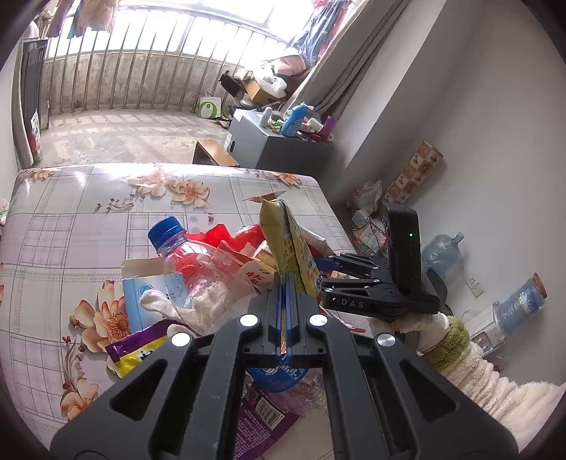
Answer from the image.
- The point at column 394, row 158 — depth (cm)? Tell me briefly.
- Roughly 159 centimeters.
- Find the distance between the point at column 100, row 267 and the camera. Answer in cm. Tell me briefly.
- About 20 centimeters from the camera.
- What distance separates the point at column 365, row 102 from the camera (cm)? Tell me briefly.
- 122 centimeters, roughly.
- what depth is the point at column 265, row 65 at
Answer in cm. Tell me briefly.
- Estimated at 127 centimeters.
